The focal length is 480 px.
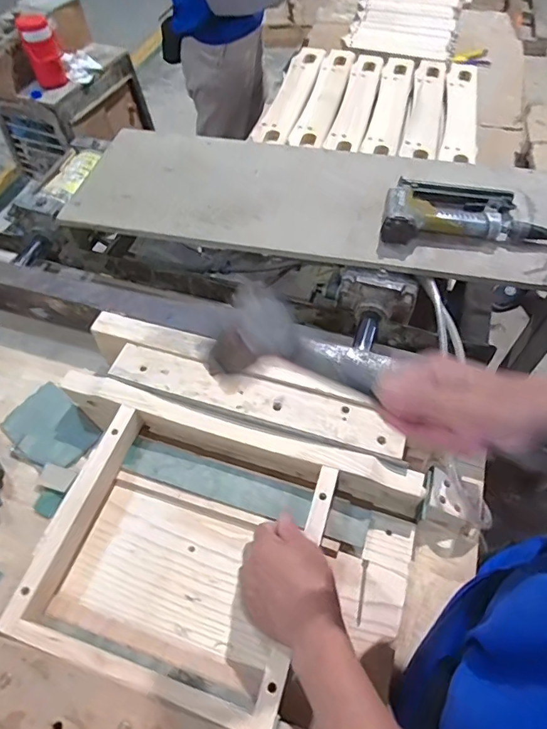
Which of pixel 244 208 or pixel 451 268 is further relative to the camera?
pixel 244 208

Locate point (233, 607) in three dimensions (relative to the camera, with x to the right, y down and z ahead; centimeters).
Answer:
(-4.5, 27.2, 53.3)

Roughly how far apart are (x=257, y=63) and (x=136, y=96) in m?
0.83

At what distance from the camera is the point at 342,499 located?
59.5cm

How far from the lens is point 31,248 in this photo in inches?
33.39

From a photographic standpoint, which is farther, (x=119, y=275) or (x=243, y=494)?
(x=119, y=275)

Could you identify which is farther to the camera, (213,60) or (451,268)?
(213,60)

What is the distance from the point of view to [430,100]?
3.697 ft

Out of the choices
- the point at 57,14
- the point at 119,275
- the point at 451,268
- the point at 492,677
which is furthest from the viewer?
the point at 57,14

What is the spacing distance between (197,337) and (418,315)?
0.34m

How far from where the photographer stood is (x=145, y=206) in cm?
80.1

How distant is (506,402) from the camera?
13.66 inches

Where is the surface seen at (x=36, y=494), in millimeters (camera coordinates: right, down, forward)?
(-311, 171, 624)

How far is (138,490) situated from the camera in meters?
0.60

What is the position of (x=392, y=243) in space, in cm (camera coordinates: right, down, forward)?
(17.9, -18.1, 71.1)

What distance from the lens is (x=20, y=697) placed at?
439 millimetres

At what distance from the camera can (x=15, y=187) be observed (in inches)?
91.91

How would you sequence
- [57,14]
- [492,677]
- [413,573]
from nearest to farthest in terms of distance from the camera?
1. [492,677]
2. [413,573]
3. [57,14]

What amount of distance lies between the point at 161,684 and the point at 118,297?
496 millimetres

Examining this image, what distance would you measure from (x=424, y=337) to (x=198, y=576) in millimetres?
474

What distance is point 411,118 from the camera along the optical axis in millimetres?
1133

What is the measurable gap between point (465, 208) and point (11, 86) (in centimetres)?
187.0

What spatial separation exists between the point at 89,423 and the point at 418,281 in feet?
1.71
